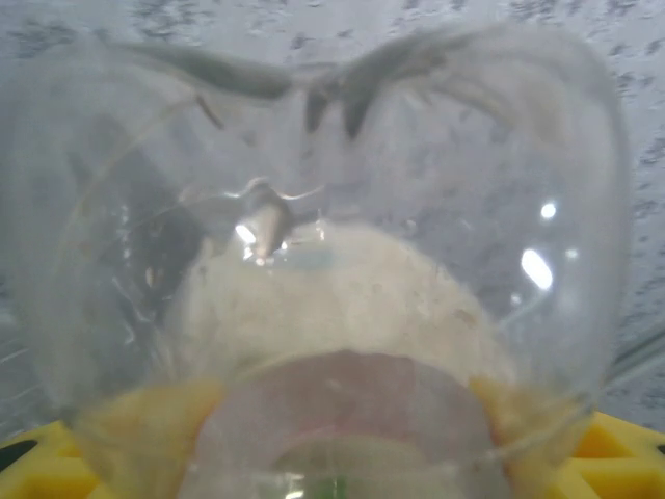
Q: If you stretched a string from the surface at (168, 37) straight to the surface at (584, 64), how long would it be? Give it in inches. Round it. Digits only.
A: 13
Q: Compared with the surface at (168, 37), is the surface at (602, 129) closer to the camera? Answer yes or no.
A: No
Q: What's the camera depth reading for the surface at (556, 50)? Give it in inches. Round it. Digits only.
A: 13
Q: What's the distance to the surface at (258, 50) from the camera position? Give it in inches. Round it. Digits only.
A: 12
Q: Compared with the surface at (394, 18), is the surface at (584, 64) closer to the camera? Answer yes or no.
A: No
